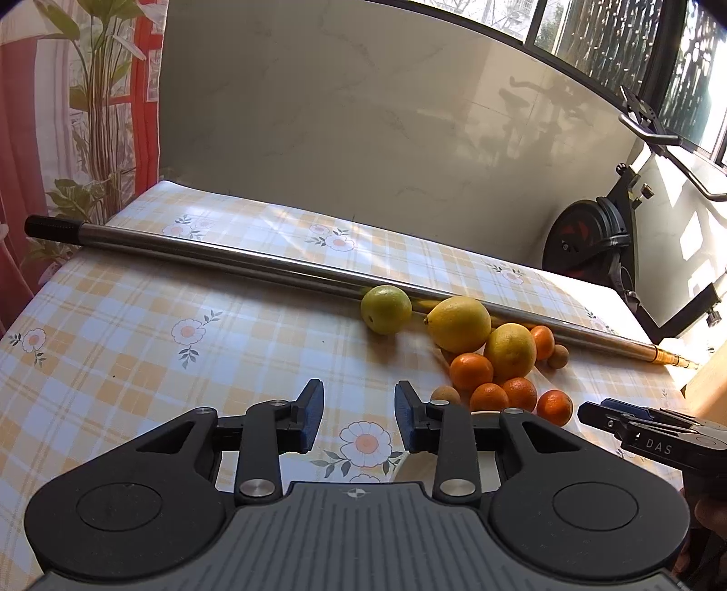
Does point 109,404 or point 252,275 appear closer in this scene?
point 109,404

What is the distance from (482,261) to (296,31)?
1.232m

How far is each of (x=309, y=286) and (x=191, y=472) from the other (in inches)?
11.06

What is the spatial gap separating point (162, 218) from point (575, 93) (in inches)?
63.21

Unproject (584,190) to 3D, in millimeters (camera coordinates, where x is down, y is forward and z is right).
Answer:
(-571, 1324, 1112)

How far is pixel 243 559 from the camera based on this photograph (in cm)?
4.1

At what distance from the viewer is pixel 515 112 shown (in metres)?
1.167

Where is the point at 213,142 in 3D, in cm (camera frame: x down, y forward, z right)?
(-74.2, 130.4, -65.3)

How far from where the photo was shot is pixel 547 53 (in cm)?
95.6

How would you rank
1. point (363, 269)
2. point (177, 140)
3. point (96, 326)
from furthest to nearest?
point (177, 140)
point (363, 269)
point (96, 326)

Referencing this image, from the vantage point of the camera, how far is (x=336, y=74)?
1.136m

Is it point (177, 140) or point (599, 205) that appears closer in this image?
point (599, 205)

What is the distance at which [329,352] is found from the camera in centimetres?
29.1

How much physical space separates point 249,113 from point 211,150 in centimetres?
25.5

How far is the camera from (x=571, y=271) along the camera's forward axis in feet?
3.898

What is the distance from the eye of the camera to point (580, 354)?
36.8 cm

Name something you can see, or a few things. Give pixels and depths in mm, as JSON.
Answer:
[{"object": "exercise bike", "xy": [591, 236], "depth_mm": 1064}, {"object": "long metal pole", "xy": [282, 268], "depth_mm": 329}]

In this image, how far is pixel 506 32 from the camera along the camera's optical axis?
1.017 m
